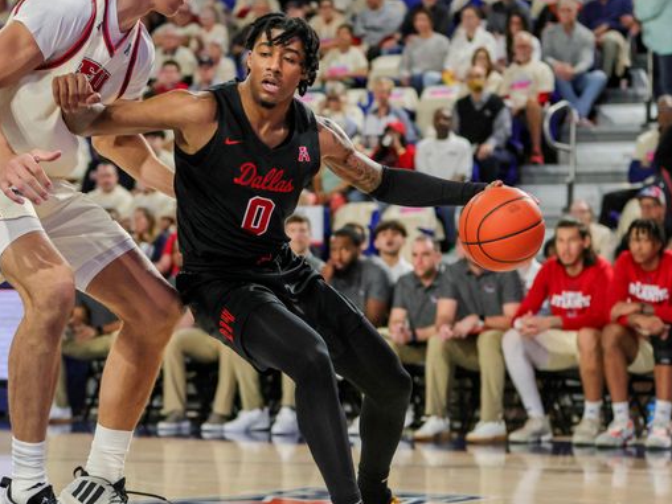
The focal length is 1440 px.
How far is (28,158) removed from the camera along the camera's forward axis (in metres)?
4.12

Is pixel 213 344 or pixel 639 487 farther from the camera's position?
pixel 213 344

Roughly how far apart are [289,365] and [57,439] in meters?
5.15

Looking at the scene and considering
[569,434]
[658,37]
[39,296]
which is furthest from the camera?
[658,37]

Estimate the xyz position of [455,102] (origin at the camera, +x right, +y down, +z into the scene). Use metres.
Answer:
(1.08, -1.35, 13.04)

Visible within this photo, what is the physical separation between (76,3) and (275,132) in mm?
766

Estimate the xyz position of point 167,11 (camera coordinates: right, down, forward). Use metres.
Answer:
(-0.56, -0.81, 4.79)

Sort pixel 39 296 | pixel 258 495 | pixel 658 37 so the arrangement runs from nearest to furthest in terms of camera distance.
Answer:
pixel 39 296 → pixel 258 495 → pixel 658 37

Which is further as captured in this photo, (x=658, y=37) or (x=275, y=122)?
(x=658, y=37)

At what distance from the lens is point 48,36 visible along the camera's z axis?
14.7 feet

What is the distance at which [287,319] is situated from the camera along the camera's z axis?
14.6 ft

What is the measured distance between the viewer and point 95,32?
15.2ft

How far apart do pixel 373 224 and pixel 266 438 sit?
319 centimetres

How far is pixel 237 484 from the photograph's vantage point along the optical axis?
266 inches

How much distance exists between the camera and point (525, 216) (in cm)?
481

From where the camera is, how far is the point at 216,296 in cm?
465

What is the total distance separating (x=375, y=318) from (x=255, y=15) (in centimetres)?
638

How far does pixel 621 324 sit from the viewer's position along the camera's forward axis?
9312 mm

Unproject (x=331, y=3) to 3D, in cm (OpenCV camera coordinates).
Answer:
(-5, -265, 1533)

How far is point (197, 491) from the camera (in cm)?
646

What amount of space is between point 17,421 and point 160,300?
2.10ft

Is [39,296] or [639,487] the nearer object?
[39,296]

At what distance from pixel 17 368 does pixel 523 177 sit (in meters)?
9.08
